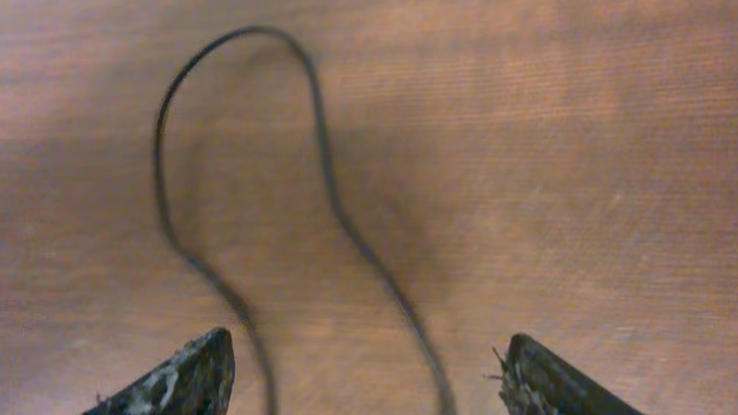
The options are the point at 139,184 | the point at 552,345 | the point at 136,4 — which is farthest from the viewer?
the point at 136,4

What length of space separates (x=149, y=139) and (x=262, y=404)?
13.8 centimetres

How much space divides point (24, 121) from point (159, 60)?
81 mm

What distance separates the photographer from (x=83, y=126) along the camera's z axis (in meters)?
0.212

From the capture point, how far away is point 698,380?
0.467 ft

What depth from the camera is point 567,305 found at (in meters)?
0.155

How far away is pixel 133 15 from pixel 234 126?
0.100 meters

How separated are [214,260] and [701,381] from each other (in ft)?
0.639

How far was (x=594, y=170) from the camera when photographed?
0.166m

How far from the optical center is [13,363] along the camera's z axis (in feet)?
0.604

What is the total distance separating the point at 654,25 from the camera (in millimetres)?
178

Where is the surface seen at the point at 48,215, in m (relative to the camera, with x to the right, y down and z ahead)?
(-0.159, 0.004, 0.201)

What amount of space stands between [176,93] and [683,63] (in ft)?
0.780

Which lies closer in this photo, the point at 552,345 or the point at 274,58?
the point at 552,345

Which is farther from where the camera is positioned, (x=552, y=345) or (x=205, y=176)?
(x=205, y=176)

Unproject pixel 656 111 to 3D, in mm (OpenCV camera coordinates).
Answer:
(121, -41, 169)

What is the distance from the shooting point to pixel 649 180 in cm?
16.2

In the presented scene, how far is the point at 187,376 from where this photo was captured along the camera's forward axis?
0.071 m

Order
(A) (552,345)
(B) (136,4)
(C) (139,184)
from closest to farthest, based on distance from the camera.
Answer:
(A) (552,345), (C) (139,184), (B) (136,4)

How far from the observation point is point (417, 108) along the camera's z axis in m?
0.186

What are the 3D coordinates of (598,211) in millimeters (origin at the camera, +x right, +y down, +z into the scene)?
(93, 2, 162)

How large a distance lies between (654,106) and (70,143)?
0.280 metres

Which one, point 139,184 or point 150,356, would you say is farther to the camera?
point 139,184
